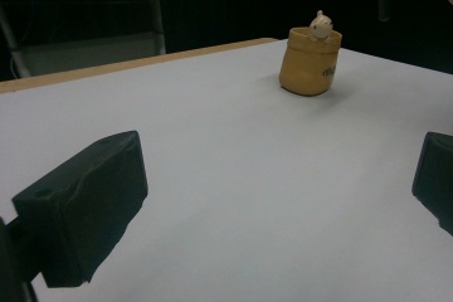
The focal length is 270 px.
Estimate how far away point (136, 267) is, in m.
0.158
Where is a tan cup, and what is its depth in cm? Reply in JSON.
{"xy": [308, 61], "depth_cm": 36.3}
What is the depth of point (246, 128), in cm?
30.1
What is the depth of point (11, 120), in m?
0.273
